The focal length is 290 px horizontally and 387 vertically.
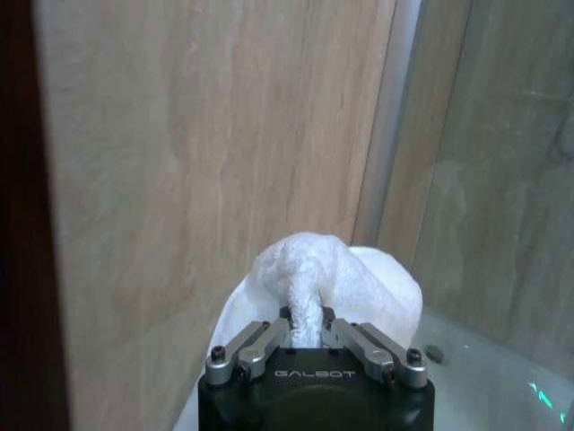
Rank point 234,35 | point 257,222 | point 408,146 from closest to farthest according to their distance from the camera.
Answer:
point 234,35, point 257,222, point 408,146

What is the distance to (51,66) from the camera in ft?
0.478

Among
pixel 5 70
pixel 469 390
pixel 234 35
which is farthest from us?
pixel 469 390

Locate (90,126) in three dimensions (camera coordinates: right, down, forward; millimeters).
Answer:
(-114, -39, 165)

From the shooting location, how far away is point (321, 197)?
42.5cm

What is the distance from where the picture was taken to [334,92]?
0.381m

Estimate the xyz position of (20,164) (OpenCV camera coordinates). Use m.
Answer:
(-0.133, -0.019, 0.142)

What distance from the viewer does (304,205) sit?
0.392 m

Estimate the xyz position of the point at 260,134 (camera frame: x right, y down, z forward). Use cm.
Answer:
(-2.9, -6.1, 28.4)

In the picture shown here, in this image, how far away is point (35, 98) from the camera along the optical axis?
14.0cm

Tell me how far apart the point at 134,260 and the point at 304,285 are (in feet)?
0.407

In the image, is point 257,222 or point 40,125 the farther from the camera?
point 257,222

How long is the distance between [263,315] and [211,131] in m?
0.119

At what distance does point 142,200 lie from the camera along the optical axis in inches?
7.93

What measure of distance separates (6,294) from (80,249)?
37 millimetres

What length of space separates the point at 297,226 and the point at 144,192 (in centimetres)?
21.9

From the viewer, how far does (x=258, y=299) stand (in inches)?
7.79

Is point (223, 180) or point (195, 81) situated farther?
point (223, 180)

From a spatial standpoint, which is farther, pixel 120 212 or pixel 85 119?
pixel 120 212

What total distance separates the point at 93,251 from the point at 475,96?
0.645 m

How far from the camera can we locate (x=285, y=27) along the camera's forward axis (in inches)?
10.87

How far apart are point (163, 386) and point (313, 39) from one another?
29.9cm

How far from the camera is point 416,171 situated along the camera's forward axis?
20.79 inches
